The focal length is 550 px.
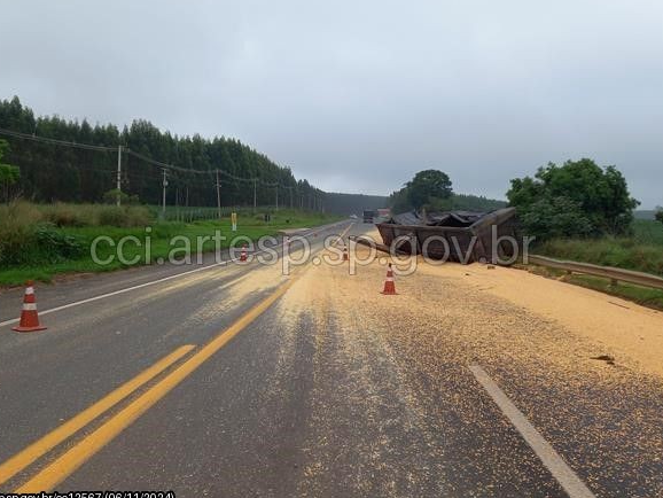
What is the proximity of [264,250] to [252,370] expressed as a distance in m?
23.6

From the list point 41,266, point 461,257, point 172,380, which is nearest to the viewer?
point 172,380

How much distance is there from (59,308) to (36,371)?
487 cm

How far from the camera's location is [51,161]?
71340mm

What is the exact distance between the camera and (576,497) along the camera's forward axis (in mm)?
3302

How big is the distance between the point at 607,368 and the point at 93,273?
1503cm

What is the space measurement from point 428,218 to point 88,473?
25975 mm

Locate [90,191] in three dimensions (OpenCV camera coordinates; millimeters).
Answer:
(-34296, -8212, 77183)

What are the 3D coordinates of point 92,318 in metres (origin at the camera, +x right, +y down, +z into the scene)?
(-3.97, 1.15, 9.05)

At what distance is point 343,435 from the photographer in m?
4.15

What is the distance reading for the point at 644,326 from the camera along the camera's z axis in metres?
9.27

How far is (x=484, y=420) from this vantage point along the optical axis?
4.51 m

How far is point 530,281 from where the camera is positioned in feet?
50.9

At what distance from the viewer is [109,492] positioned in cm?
323

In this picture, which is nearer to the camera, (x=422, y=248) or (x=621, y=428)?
(x=621, y=428)

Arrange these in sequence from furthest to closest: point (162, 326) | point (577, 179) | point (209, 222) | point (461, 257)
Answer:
point (209, 222), point (577, 179), point (461, 257), point (162, 326)

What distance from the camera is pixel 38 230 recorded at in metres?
18.1

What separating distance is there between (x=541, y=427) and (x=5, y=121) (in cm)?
8499

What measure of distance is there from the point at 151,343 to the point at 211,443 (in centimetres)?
351

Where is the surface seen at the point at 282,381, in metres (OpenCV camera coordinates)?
(-0.49, 1.32, 5.52)

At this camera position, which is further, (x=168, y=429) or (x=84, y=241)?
(x=84, y=241)

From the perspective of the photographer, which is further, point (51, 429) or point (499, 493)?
point (51, 429)

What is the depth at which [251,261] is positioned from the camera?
72.6 ft
